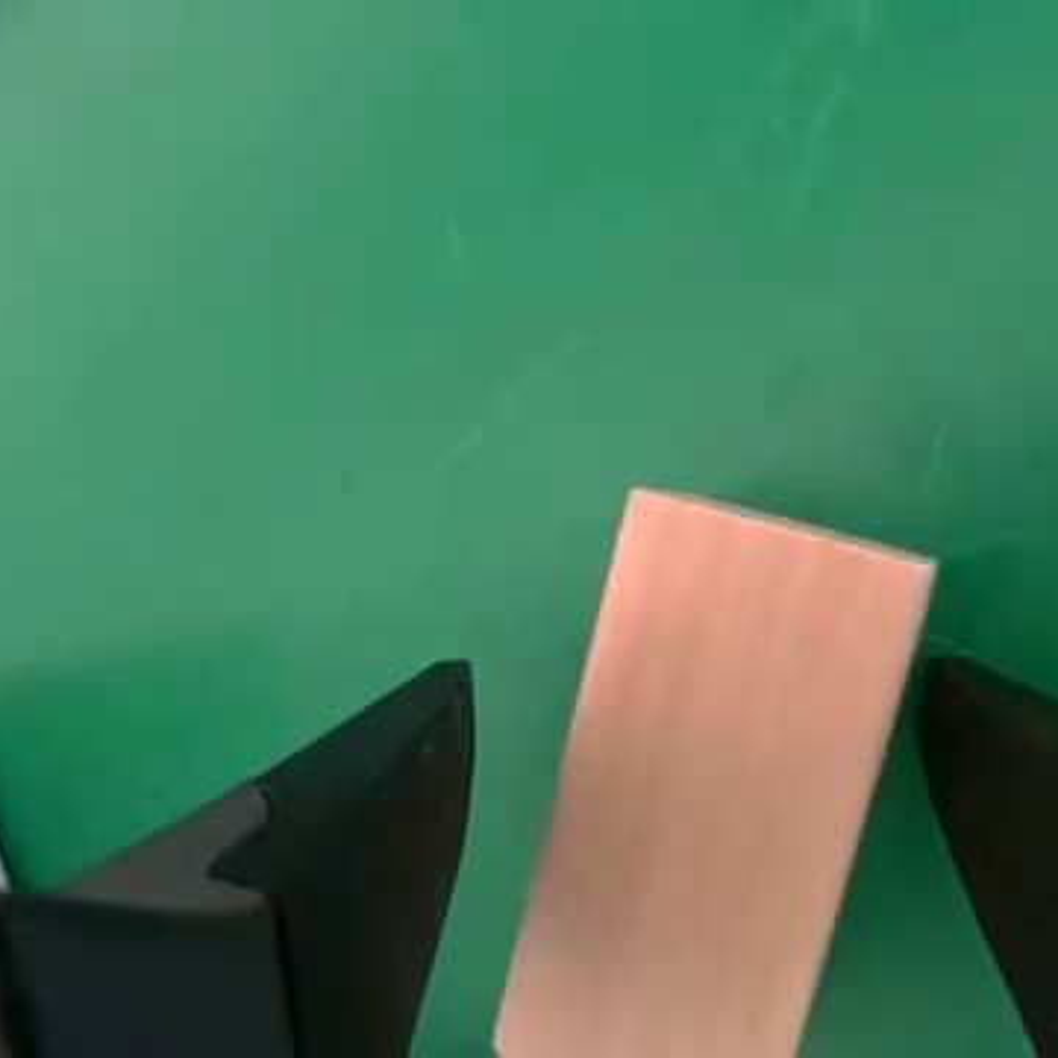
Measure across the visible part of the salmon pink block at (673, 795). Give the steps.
Physical size ≈ 2.9 cm
Endpoints: (559, 767), (858, 842)
Apparent size = √((858 - 559)² + (842 - 767)²) = 308 px
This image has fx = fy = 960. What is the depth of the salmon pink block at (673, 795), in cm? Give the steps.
Distance = focal length · physical size / apparent size = 960 · 2.9 / 308 = 9.0 cm
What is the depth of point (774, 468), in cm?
11.5
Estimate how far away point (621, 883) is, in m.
0.092
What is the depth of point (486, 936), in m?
0.130
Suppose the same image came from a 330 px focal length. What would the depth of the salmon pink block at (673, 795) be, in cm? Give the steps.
Distance = focal length · physical size / apparent size = 330 · 2.9 / 308 = 3.1 cm
